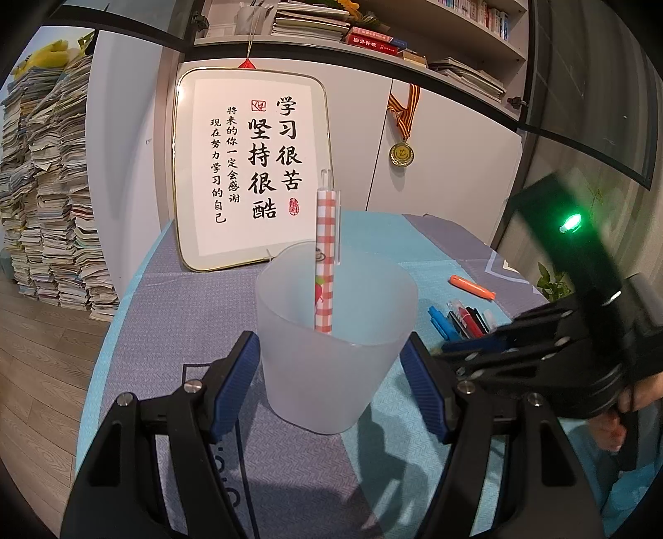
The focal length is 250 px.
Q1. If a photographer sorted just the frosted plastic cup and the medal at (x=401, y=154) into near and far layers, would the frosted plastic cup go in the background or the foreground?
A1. The foreground.

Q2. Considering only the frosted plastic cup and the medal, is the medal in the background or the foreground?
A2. The background.

